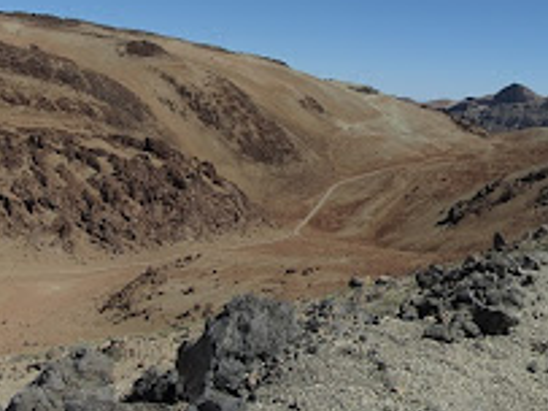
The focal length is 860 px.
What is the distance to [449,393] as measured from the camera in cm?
897

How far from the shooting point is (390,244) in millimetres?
38860

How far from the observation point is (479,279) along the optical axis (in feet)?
43.2

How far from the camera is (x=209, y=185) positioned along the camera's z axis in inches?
1778

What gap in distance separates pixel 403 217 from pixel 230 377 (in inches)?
1417

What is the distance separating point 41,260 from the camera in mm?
34108

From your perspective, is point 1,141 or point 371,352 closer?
point 371,352

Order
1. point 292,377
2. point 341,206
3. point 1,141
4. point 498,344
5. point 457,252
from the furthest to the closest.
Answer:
point 341,206 → point 1,141 → point 457,252 → point 498,344 → point 292,377

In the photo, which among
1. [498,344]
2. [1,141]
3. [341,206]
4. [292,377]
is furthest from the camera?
[341,206]

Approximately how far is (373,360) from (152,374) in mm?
2988

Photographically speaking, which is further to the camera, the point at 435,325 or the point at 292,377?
the point at 435,325

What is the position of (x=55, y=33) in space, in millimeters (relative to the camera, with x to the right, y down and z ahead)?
(-16478, -13005, 63511)

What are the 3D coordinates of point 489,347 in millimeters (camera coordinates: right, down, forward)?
(2374, 1613, 10497)

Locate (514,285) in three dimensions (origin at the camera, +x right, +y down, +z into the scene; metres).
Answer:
(3.16, 1.08, 12.63)

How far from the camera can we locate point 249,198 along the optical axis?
161 feet

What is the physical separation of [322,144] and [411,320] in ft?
166

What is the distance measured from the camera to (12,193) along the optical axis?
120 feet

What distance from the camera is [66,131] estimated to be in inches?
1713

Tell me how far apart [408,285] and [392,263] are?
10183 millimetres

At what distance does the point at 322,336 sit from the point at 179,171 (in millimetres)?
33976

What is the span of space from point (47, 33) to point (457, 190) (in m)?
32.8

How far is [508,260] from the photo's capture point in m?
14.7

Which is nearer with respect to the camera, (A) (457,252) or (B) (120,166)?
(A) (457,252)
